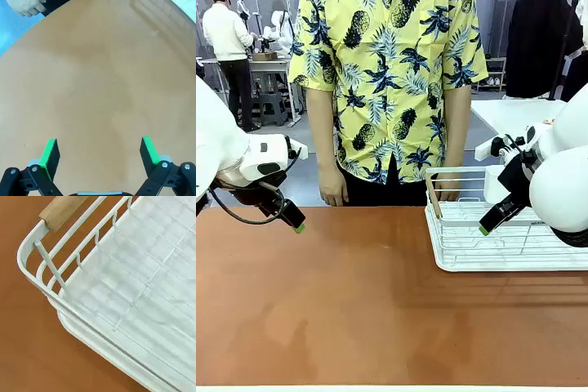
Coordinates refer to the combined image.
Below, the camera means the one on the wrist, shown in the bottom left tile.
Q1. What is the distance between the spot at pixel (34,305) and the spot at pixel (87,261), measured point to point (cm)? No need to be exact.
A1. 7

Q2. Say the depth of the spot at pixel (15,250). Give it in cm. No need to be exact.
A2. 31

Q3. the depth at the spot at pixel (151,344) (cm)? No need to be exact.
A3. 29

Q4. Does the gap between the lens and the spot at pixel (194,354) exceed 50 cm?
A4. Nope

